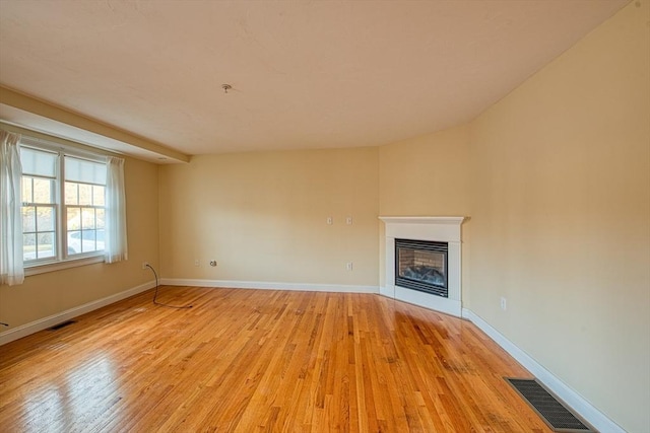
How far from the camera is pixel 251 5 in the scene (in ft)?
4.47

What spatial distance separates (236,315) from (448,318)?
2810mm

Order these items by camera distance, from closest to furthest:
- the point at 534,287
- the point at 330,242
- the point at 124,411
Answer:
the point at 124,411, the point at 534,287, the point at 330,242

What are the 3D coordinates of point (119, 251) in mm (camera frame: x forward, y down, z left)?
(3949, 560, 3239)

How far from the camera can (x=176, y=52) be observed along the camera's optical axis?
1.76m

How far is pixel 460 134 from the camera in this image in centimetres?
330

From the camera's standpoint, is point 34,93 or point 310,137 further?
point 310,137

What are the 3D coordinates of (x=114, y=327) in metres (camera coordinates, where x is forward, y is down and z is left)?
(3.08, 1.36, 2.59)

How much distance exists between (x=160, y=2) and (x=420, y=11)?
1419mm

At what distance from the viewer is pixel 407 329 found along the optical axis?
2990 millimetres

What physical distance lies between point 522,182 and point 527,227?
0.42 m

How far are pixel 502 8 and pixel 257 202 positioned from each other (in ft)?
13.2

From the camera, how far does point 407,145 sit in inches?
152

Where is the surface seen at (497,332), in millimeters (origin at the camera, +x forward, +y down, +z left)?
(2648, 1223, -1818)

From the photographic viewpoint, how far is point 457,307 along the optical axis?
131 inches

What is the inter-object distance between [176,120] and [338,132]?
2.04 metres

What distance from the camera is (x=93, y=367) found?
2248mm

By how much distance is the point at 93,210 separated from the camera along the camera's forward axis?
3729mm

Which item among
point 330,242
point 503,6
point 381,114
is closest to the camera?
point 503,6

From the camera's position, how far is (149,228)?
4.67 meters

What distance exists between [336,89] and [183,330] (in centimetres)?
316

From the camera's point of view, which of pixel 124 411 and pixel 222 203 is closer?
pixel 124 411
